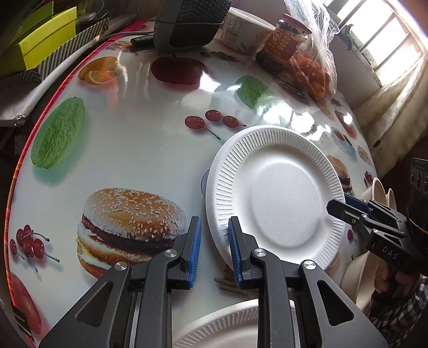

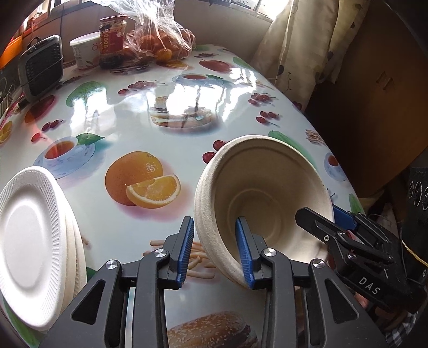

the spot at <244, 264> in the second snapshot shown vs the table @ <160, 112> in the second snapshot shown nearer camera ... The spot at <244, 264> in the second snapshot shown
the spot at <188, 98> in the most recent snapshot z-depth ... 0.250 m
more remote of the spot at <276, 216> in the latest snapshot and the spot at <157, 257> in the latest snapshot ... The spot at <276, 216> in the latest snapshot
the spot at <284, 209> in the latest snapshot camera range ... 0.161 m
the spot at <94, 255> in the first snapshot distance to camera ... 0.095 m
